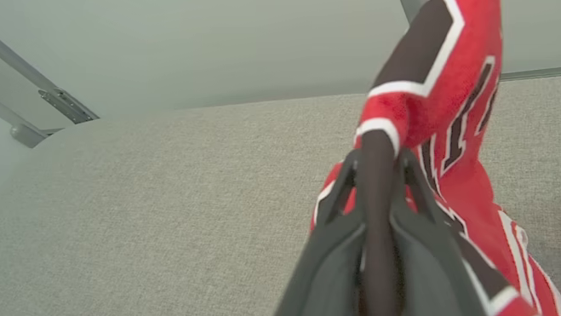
(1) Let me know whether the point at (224,176) is farther from the camera than 90cm. (Y/N)
Solution: N.
(2) Where in the image do you see the fabric, and how far from the camera (in centimetres)? (Use 'missing' if it's out of view.)
Solution: (434,60), 9.7cm
